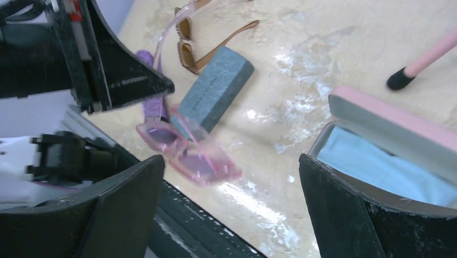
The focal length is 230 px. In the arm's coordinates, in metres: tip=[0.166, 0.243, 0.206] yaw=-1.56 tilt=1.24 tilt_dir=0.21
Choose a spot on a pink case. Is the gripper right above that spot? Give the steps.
Pink case: at (414, 139)
Where the gripper would land: (306, 199)
Gap right in the picture ≈ 0.118 m
Gap up in the picture ≈ 0.040 m
Picture right, in the arm's axes = (cos(yaw), sin(yaw)) = (cos(-1.56), sin(-1.56)) = (0.011, -1.000)
Picture up, in the arm's axes = (-sin(yaw), cos(yaw)) = (1.000, 0.011)
Move = gap right × picture right + gap up × picture up = 0.118 × (0.011, -1.000) + 0.040 × (1.000, 0.011) = (0.041, -0.118) m
Target = tip + move = (0.166, 0.243) + (0.041, -0.118) = (0.207, 0.125) m
Length of the move = √(0.041² + (-0.118)²) = 0.125 m
Lined up (within 0.02 m)? 0.125 ≥ 0.02, so no
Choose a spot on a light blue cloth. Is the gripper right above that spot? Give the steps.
Light blue cloth: at (348, 153)
Where the gripper would land: (306, 199)
Gap right in the picture ≈ 0.060 m
Gap up in the picture ≈ 0.049 m
Picture right, in the arm's axes = (cos(yaw), sin(yaw)) = (cos(-1.56), sin(-1.56)) = (0.011, -1.000)
Picture up, in the arm's axes = (-sin(yaw), cos(yaw)) = (1.000, 0.011)
Move = gap right × picture right + gap up × picture up = 0.060 × (0.011, -1.000) + 0.049 × (1.000, 0.011) = (0.050, -0.059) m
Target = tip + move = (0.166, 0.243) + (0.050, -0.059) = (0.216, 0.184) m
Length of the move = √(0.050² + (-0.059)²) = 0.077 m
Lined up (within 0.02 m)? 0.077 ≥ 0.02, so no
